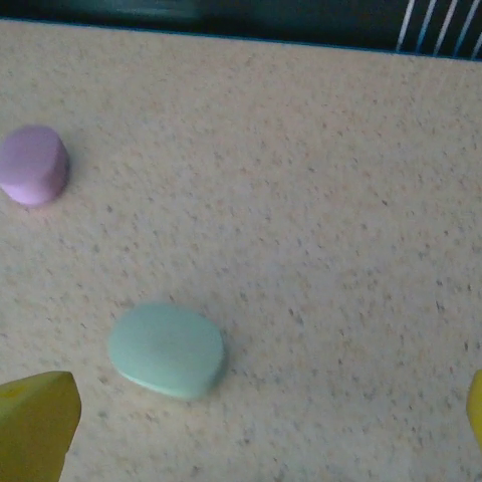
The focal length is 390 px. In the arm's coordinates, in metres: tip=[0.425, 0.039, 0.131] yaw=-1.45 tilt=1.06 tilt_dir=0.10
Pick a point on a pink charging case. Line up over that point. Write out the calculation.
Pink charging case: pixel (31, 163)
Where the gripper would land: (267, 452)
Gap right in the image ≈ -0.155 m
Gap up in the image ≈ 0.167 m
Image right, in the arm's axes = (cos(yaw), sin(yaw)) = (cos(-1.45), sin(-1.45)) = (0.121, -0.993)
Image up, in the arm's axes = (-sin(yaw), cos(yaw)) = (0.993, 0.121)
Move = gap right × image right + gap up × image up = -0.155 × (0.121, -0.993) + 0.167 × (0.993, 0.121) = (0.147, 0.174) m
Goal = tip + move = (0.425, 0.039) + (0.147, 0.174) = (0.572, 0.213) m
Length of the move = √(0.147² + 0.174²) = 0.228 m
Lined up before the move (within 0.02 m)? 0.228 ≥ 0.02, so no
